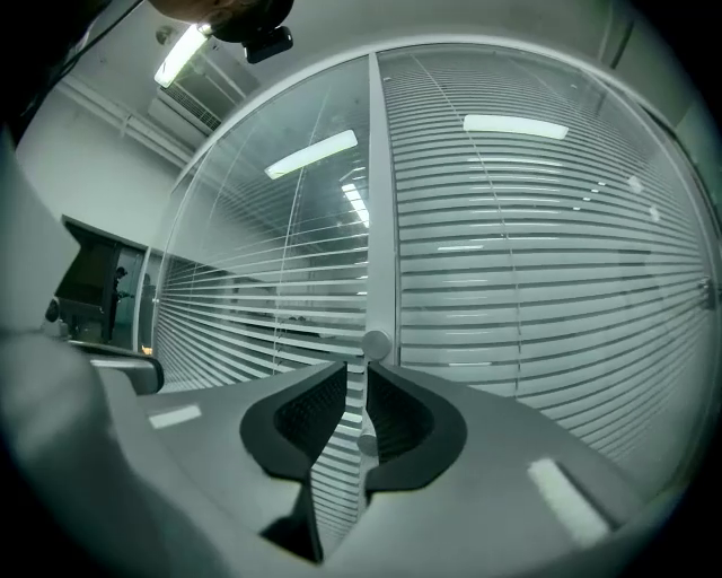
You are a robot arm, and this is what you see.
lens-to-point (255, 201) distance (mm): 362
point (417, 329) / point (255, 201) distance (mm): 455
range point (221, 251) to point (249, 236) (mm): 120
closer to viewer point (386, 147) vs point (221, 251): point (386, 147)
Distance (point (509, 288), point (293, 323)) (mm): 296
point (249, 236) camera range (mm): 337
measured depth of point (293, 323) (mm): 252
